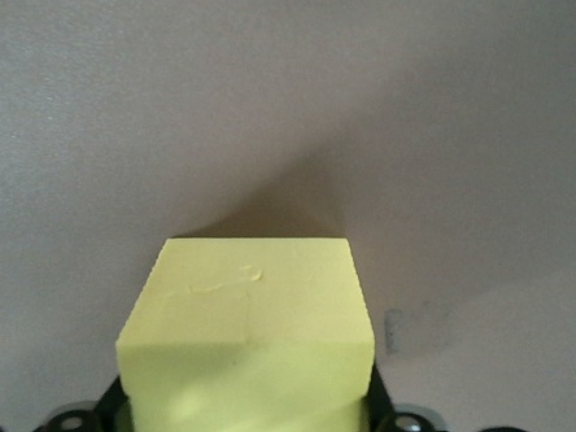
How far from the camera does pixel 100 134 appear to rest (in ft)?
0.52

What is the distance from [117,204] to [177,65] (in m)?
0.05

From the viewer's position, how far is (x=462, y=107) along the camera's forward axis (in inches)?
6.10

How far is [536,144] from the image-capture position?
159 millimetres

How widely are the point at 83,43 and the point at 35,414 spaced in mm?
149

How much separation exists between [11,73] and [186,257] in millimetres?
78

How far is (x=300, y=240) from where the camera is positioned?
0.546 ft

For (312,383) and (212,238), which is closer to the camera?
(312,383)

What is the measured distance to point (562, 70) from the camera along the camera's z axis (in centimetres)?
15.1

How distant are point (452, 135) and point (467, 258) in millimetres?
45

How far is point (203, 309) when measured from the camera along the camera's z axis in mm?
134

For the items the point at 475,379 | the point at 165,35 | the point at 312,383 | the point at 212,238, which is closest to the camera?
the point at 312,383

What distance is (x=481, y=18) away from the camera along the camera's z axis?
0.15 meters

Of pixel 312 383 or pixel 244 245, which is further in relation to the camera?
pixel 244 245

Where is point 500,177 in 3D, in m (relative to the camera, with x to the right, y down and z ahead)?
(0.069, -0.013, 0.163)

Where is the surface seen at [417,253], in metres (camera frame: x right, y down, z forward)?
(0.045, 0.013, 0.174)

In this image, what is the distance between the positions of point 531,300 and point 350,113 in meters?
0.10

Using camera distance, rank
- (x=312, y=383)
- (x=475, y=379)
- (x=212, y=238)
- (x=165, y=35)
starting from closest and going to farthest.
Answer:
(x=312, y=383) → (x=165, y=35) → (x=212, y=238) → (x=475, y=379)

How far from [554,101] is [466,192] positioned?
38 millimetres

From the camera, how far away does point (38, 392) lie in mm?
199

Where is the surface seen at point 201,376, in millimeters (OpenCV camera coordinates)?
(-21, 40, 125)

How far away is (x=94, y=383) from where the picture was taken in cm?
19.7
